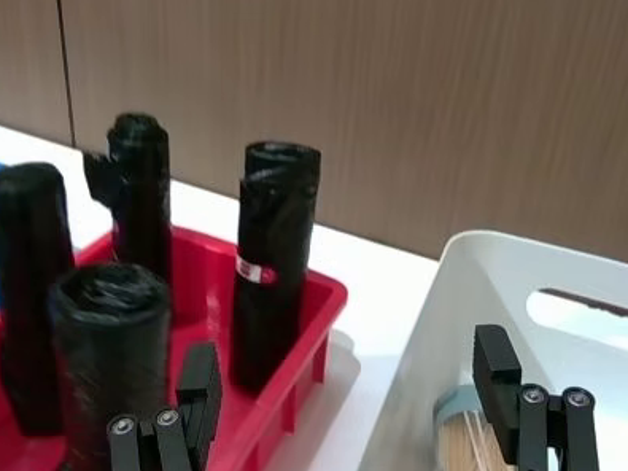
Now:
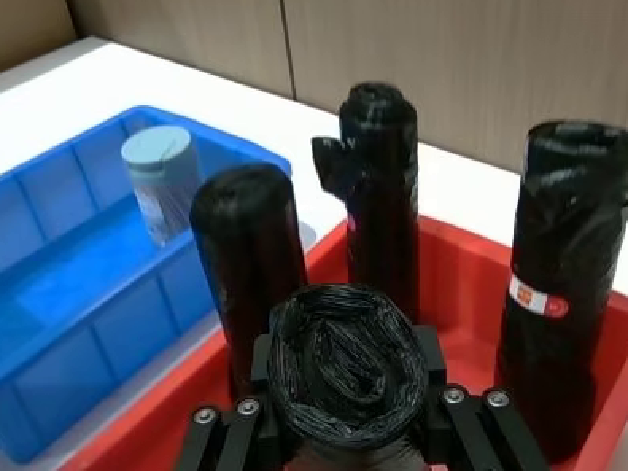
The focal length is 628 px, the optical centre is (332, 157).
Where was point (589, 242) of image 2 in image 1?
[286, 224]
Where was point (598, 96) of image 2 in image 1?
[322, 142]
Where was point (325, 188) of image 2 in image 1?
[93, 197]
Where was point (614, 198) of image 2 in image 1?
[301, 191]
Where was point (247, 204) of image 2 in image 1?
[25, 187]
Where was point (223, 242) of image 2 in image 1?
[3, 216]
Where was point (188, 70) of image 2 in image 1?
out of view
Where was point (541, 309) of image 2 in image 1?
[257, 278]
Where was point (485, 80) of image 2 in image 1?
[239, 129]
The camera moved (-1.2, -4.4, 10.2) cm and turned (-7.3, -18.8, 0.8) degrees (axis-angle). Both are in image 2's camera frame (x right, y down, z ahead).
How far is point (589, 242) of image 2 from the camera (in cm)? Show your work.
In image 1: (286, 224)
Lens distortion: small
With the camera's turn undone = (286, 224) rotated by (7.3, 18.8, -0.8) degrees = (496, 143)
Disparity in y = 143 - 242 = -99 px
Pixels from centre = 143 - 157 = -14 px
Depth = (focal length × move down - pixels from centre × move ahead) / disparity = (628 × (-4.4) - (-14) × 10.2) / (-99) = (-2763.2 - (-142.8)) / (-99) = -2620.4 / (-99) = 26.5 cm
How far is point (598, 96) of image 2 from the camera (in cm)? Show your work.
In image 1: (322, 142)
Lens distortion: small
With the camera's turn undone = (322, 142) rotated by (7.3, 18.8, -0.8) degrees = (535, 56)
Disparity in x = 535 - 598 = -63 px
Pixels from centre = 535 - 332 = 203 px
Depth = (focal length × move right - pixels from centre × move ahead) / disparity = (628 × (-1.2) - 203 × 10.2) / (-63) = (-753.6 - 2070.6) / (-63) = -2824.2 / (-63) = 44.8 cm
